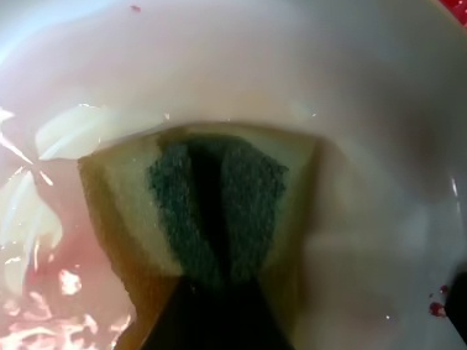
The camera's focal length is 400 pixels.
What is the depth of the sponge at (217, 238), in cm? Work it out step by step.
Real span: about 5.4 cm
Endpoints: (108, 255), (303, 226)
Apparent span = sqrt((303 - 108)^2 + (255 - 226)^2) = 197 px
Depth = focal length * real span / apparent span = 400 * 5.4 / 197 = 11.0 cm
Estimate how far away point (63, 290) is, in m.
0.11
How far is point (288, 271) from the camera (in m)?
0.11
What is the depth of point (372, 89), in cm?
10.6
